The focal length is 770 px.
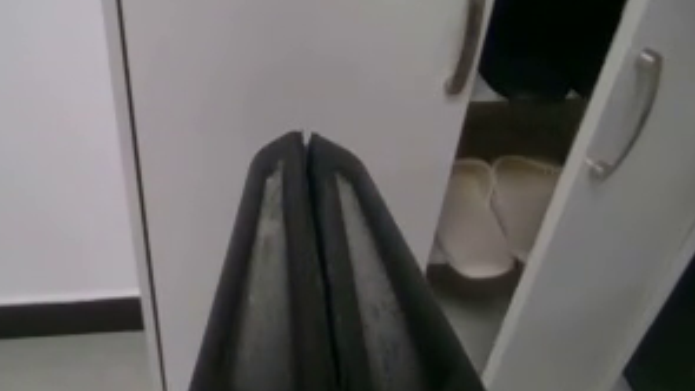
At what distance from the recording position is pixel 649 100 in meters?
0.511

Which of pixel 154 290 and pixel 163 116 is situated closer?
pixel 163 116

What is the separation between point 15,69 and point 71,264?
0.313 metres

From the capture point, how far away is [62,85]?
0.802m

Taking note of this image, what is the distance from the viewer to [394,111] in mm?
562

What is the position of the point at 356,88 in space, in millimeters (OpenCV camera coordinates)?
(4, -73, 540)

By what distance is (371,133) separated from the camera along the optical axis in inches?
22.48

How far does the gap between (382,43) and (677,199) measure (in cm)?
29.8

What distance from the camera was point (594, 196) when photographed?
564 mm

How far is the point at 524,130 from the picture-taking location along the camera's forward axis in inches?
36.04

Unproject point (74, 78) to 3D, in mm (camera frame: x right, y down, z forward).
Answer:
(-293, -125, 799)

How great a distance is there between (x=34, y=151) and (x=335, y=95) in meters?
0.472

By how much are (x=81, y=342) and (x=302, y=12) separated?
0.753 meters

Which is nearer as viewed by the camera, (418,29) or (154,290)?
(418,29)

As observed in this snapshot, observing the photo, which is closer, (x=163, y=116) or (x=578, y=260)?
(x=163, y=116)

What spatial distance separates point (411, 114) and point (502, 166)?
0.321 m

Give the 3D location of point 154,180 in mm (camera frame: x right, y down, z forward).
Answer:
(-142, -11, 553)

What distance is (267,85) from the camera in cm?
52.0

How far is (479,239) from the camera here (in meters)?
0.812

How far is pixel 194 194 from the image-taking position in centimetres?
57.2

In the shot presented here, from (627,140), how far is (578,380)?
0.403 meters
